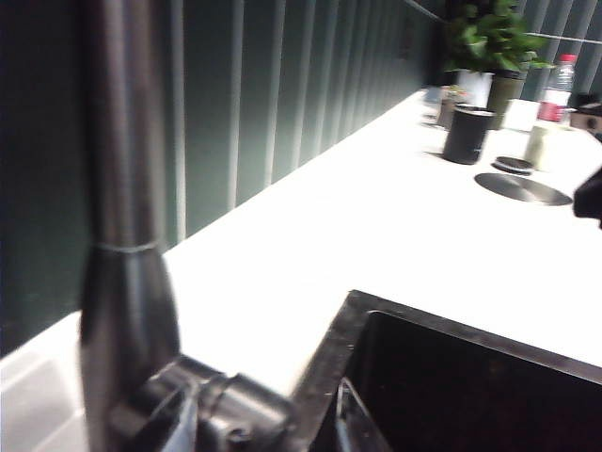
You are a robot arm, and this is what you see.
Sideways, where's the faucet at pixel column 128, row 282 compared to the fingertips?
5.7 centimeters left
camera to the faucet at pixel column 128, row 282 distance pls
around 15.5 centimeters
